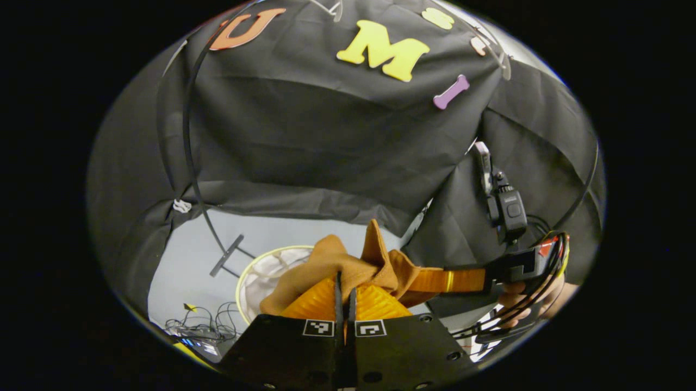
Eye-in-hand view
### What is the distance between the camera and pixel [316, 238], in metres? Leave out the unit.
0.986

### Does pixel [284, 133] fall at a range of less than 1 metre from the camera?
yep

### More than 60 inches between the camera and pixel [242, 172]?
nope

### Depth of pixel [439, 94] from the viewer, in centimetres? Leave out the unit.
57.6

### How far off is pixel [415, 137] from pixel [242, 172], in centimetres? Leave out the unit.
85.2

